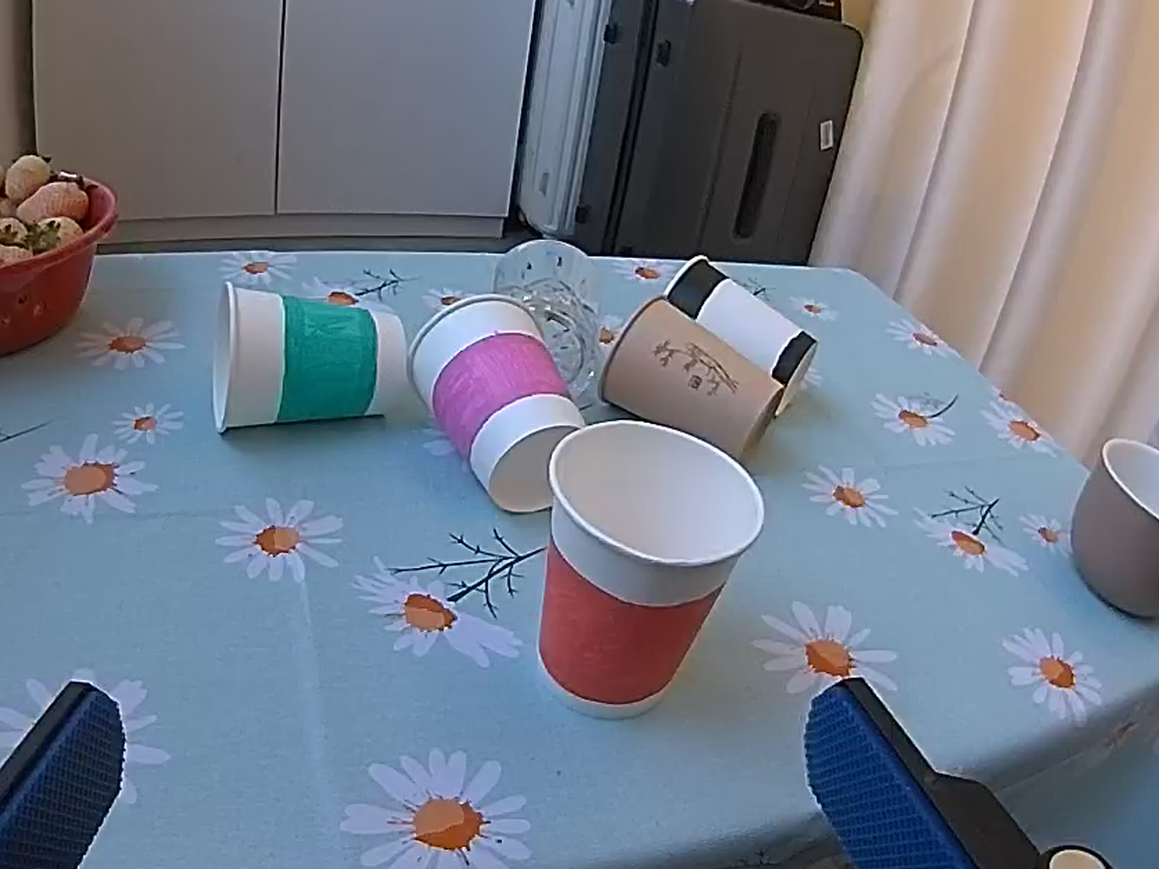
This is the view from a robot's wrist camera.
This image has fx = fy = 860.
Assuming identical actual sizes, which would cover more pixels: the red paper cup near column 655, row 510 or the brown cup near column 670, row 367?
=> The red paper cup.
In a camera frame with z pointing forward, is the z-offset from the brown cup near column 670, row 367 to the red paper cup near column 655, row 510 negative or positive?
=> Negative.
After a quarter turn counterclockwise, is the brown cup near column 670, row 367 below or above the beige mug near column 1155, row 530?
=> Below.
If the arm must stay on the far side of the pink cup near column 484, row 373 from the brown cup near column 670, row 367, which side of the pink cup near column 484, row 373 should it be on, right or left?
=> Left.
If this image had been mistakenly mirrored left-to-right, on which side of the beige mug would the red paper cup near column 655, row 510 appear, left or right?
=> Right.
